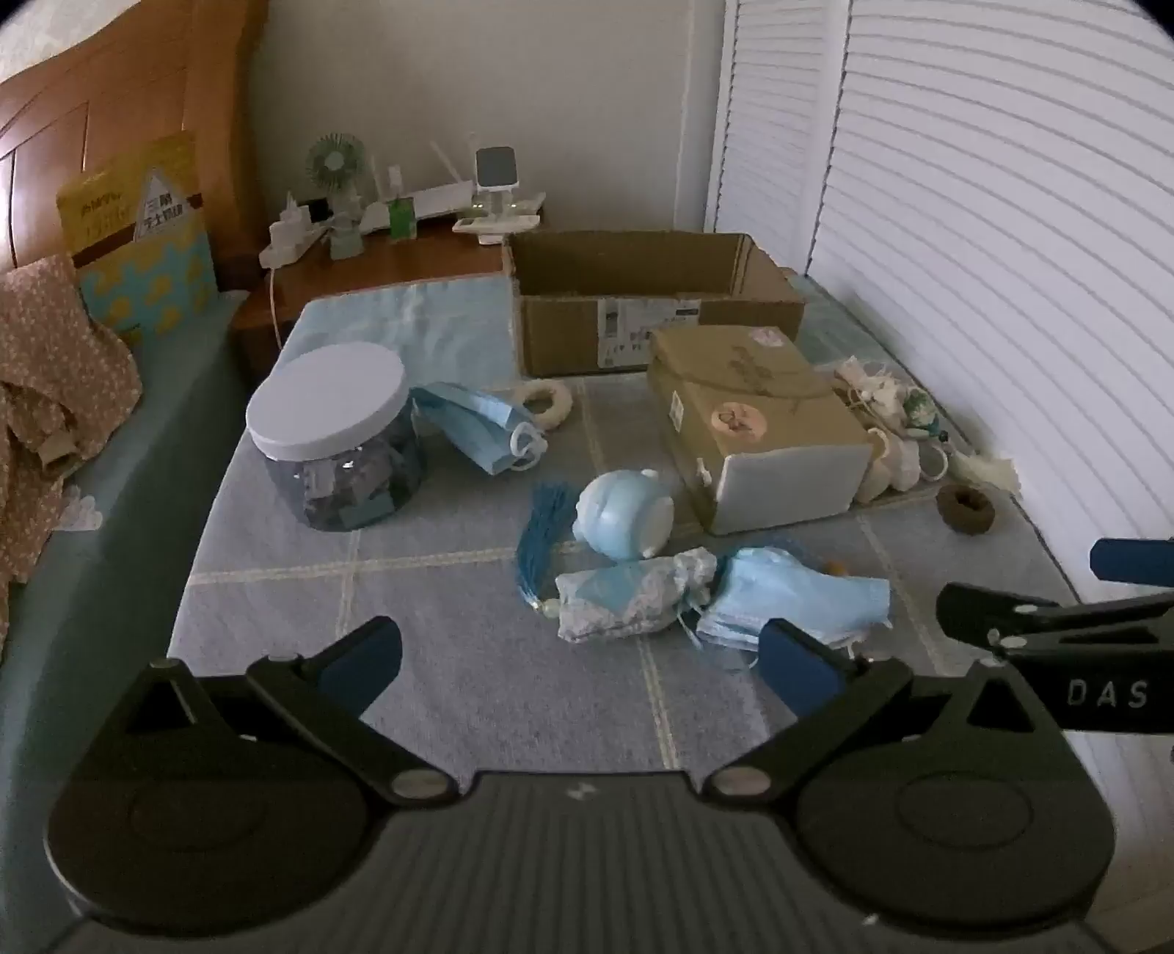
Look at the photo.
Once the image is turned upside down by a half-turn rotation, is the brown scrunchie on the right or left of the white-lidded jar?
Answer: left
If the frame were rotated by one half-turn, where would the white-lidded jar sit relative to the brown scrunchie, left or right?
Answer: right
